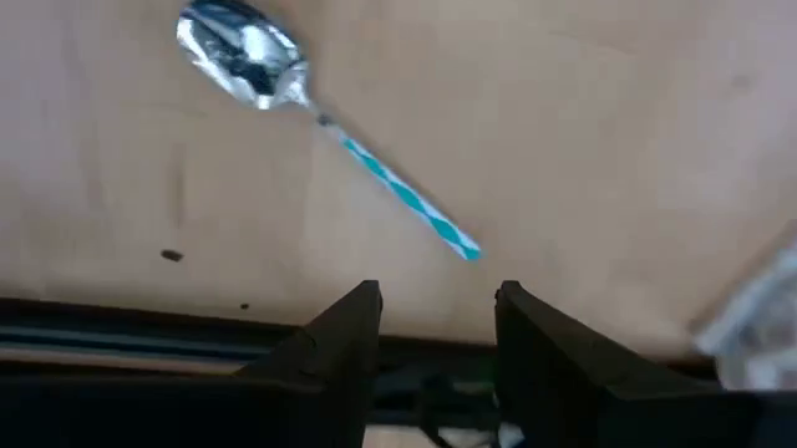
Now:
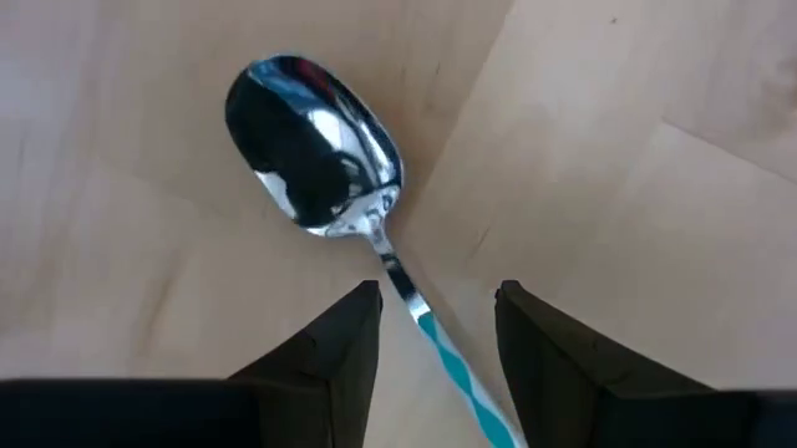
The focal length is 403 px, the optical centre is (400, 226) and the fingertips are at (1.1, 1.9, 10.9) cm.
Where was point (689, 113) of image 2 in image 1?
out of view
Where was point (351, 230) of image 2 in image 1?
[286, 99]
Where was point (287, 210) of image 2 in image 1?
[239, 98]
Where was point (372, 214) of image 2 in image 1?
[297, 85]
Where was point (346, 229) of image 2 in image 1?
[282, 99]
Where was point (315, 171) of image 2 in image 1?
[252, 72]
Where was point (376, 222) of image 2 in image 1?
[301, 90]
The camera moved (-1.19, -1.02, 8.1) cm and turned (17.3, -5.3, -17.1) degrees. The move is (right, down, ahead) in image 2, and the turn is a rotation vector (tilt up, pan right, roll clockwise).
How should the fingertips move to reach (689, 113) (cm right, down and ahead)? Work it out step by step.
Match in image 1: out of view, so can't triangulate
Depth by eye ≈ 9.7 cm
Right of the camera = (x - centre x) × depth / focal length = (689 - 400) × 9.7 / 403 = 7.0 cm
Down from the camera = (y - centre y) × depth / focal length = (113 - 226) × 9.7 / 403 = -2.7 cm
From the fingertips = (right, down, depth) - fingertips = (7.0, -2.7, 9.7) - (1.1, 1.9, 10.9) = (5.9, -4.6, -1.2) cm
Between the fingers? no
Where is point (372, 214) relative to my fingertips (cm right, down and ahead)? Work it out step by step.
Match in image 1: (297, 85)
Lens distortion: small, but the parallax is too slight for a reliable depth
Depth by eye ≈ 10.2 cm
Right of the camera = (x - centre x) × depth / focal length = (372 - 400) × 10.2 / 403 = -0.7 cm
Down from the camera = (y - centre y) × depth / focal length = (214 - 226) × 10.2 / 403 = -0.3 cm
From the fingertips = (right, down, depth) - fingertips = (-0.7, -0.3, 10.2) - (1.1, 1.9, 10.9) = (-1.8, -2.2, -0.7) cm
Between the fingers? no
